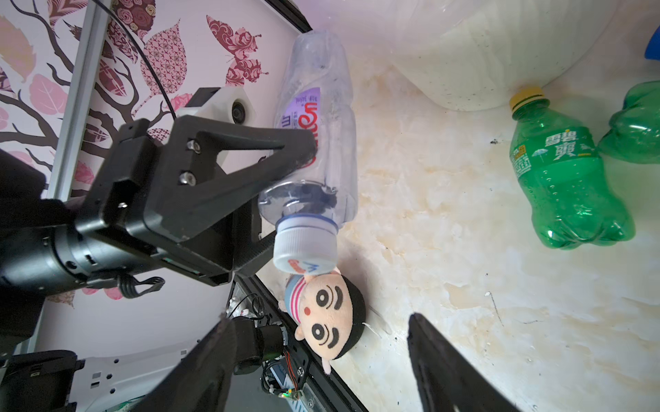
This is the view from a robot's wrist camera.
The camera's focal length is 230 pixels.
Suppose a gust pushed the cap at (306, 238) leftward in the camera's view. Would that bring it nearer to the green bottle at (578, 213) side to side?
no

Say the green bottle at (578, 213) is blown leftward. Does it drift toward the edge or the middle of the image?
the middle

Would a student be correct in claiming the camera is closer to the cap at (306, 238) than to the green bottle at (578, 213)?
yes

